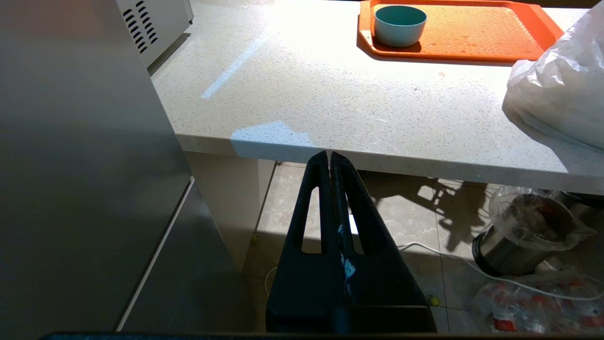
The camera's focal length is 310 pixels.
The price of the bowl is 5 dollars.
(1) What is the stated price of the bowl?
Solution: The stated price of the bowl is 5 dollars.
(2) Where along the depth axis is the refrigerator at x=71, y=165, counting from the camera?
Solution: around 0.259 meters
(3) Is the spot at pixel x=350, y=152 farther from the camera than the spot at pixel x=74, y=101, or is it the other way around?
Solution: the spot at pixel x=350, y=152
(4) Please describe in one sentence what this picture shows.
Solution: The picture shows a black gripper in front of a pale speckled counter that holds a tray with a bowl on it and a white plastic bag, with a metal bin and plastic bottles on the floor below.
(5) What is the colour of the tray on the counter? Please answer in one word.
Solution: Orange
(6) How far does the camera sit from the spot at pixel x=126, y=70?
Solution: around 0.313 meters
